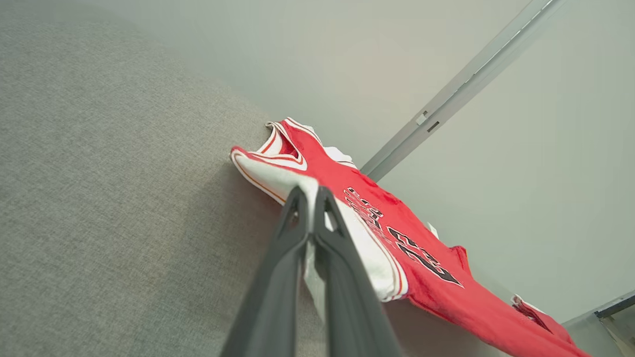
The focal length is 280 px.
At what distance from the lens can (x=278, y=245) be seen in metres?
0.079

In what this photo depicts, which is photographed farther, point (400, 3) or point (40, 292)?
point (400, 3)

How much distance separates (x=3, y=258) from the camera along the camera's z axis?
12.6 centimetres

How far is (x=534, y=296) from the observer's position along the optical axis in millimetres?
1043

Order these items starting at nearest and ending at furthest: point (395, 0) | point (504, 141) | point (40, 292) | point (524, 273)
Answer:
point (40, 292)
point (395, 0)
point (504, 141)
point (524, 273)

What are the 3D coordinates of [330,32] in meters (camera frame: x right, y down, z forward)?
(0.030, -0.338, 0.647)

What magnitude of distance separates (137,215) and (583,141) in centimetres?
100.0

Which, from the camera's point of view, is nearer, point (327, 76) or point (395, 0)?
point (395, 0)

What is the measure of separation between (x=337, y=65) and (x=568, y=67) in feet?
1.758

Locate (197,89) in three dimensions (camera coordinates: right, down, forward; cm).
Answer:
(-15.4, -11.6, 35.3)

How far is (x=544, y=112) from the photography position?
718 millimetres

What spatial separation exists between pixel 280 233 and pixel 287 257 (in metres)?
0.011

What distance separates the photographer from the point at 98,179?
0.606 ft

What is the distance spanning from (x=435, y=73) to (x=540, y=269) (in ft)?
2.599

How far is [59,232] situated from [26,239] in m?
0.016

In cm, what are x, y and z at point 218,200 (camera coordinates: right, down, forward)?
(-8.7, 1.9, 24.2)

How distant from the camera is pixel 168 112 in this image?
0.280 meters

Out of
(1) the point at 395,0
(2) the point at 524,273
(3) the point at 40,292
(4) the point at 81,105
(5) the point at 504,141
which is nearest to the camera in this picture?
(3) the point at 40,292

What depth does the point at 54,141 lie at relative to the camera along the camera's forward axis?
0.182m

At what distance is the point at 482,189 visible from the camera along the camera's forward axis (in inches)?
32.86

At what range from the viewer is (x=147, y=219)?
0.619 feet

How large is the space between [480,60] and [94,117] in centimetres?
75.1

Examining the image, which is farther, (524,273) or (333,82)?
(524,273)
